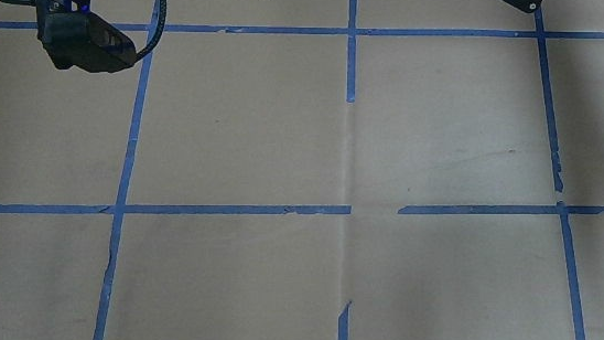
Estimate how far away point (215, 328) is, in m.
0.782
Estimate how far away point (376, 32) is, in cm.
96.7
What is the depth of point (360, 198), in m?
0.861
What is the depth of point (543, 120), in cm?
91.2
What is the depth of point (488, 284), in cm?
81.7
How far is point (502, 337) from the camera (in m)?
0.793
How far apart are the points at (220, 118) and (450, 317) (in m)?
0.348
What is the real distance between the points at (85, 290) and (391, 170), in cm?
34.5
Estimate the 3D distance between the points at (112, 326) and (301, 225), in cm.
21.2
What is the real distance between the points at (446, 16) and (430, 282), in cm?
34.8
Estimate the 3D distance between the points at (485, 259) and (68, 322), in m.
0.434
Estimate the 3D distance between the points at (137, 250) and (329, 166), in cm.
22.3
